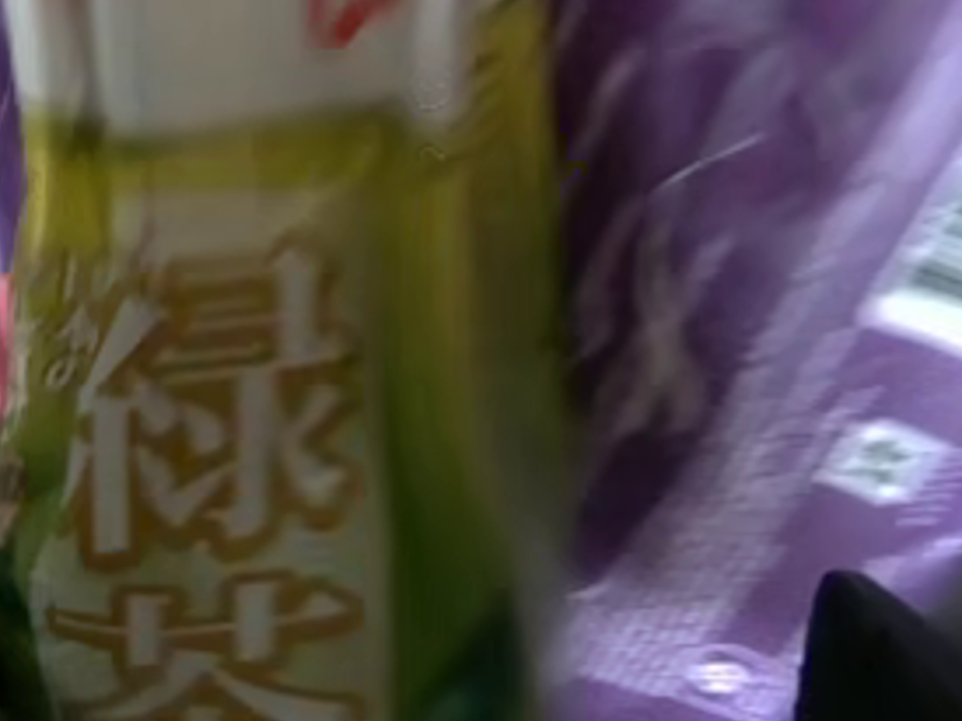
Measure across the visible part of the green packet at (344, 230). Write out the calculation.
True span ~ 4.4 cm
Edges: (17, 234), (549, 228)
Span in pixels = sqrt((549 - 17)**2 + (234 - 228)**2) = 532 px
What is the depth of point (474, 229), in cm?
8.8
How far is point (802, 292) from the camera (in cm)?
10.6
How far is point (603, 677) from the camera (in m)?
0.127
